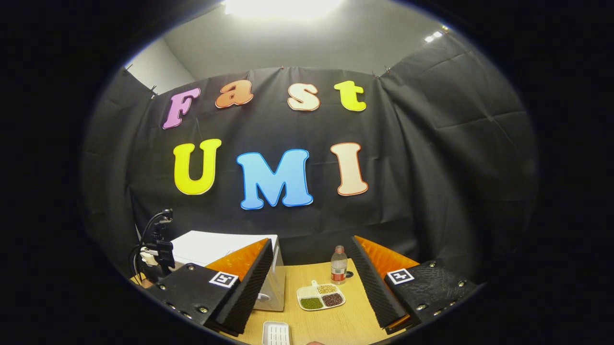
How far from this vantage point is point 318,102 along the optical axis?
0.78 metres

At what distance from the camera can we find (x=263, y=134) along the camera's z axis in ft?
2.33

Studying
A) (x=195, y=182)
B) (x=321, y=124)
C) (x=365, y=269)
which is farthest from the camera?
(x=321, y=124)

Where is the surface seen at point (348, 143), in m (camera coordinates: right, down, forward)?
(0.216, -0.193, 0.774)

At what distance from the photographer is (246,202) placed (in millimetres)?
671

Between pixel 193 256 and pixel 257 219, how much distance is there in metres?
0.40

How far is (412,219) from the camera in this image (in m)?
0.66

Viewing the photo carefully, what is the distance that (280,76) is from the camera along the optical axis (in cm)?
76.6

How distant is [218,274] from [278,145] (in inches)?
27.74

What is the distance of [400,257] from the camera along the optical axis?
3.46 inches

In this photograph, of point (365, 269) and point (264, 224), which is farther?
point (264, 224)

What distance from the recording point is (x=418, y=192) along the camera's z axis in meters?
0.63

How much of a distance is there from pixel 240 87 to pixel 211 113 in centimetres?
23.9

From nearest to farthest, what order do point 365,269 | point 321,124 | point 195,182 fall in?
point 365,269 → point 195,182 → point 321,124

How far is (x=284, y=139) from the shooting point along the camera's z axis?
729 millimetres

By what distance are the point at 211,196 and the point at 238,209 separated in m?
0.16

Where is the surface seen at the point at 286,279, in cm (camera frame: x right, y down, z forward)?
(-9.2, 49.0, 49.4)

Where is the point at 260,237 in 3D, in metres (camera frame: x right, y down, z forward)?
(-0.182, 0.267, 0.518)

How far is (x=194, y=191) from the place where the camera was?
1.964 ft

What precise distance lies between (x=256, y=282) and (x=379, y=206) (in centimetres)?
78.9

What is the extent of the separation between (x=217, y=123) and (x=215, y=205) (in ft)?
1.55
